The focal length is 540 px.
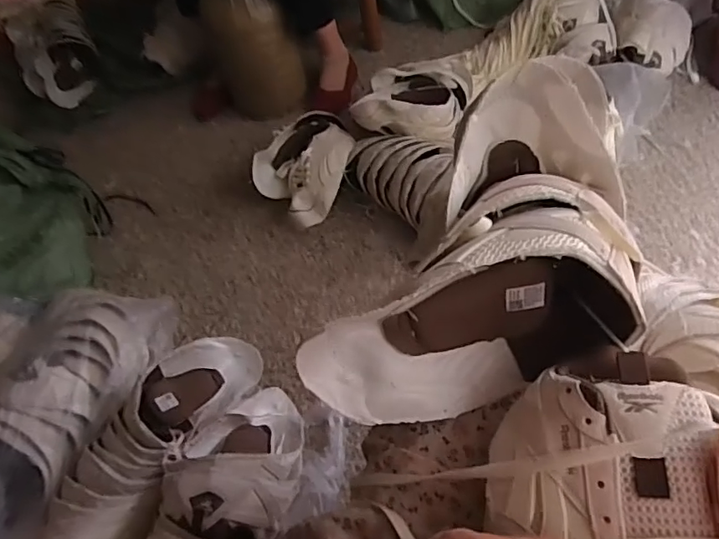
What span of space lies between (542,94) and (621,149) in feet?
2.98

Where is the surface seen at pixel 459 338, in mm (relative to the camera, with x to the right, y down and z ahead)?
(71, 48, 379)

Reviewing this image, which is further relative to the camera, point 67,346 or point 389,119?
point 389,119

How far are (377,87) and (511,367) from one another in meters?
0.90

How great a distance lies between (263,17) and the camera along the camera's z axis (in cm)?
120.9

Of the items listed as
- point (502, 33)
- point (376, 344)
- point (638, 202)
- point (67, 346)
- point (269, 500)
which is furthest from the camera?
point (502, 33)

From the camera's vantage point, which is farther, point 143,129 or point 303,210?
point 143,129

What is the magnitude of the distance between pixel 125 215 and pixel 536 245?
107.5 centimetres

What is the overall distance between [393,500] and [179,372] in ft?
1.77

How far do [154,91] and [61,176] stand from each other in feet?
1.54

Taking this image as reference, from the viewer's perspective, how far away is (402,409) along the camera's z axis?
36.3cm

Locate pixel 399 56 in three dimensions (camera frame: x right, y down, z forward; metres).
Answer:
(0.112, -0.588, 1.499)

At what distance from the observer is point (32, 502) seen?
727mm

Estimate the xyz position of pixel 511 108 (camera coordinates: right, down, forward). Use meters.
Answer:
(0.101, -0.108, 0.360)

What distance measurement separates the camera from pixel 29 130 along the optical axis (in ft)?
4.54

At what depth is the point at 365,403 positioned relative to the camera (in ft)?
1.18

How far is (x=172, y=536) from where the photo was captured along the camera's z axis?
2.113 feet

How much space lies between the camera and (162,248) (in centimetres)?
111.6

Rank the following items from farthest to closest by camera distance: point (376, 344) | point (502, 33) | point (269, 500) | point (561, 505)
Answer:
point (502, 33)
point (269, 500)
point (376, 344)
point (561, 505)

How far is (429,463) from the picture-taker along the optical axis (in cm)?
36.7

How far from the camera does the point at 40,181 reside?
1.06 metres

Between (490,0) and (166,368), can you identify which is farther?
(490,0)

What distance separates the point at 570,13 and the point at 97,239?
3.855 ft
